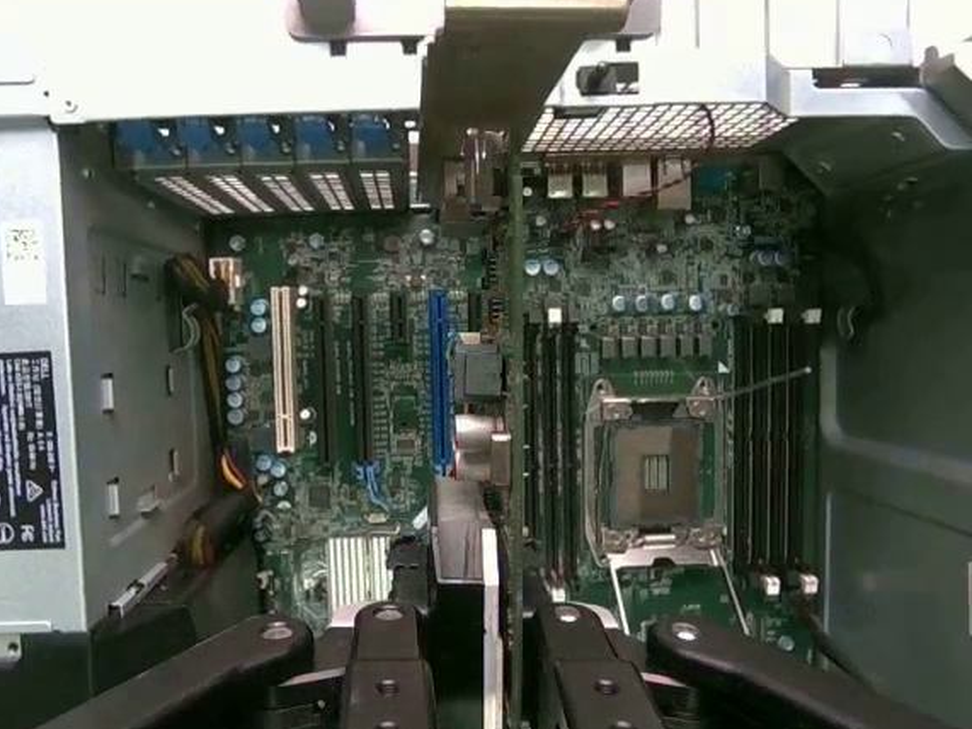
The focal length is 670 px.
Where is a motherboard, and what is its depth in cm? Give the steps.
Pixel: (668, 350)
Edge pixels: (225, 410), (816, 410)
Apparent size = 816 − 225 = 591 px
Real size ≈ 31.9 cm
Depth = focal length × real size / apparent size = 670 × 31.9 / 591 = 36.2 cm
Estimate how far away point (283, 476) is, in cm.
35.8
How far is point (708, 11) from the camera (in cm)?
37.2
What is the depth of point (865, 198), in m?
0.309
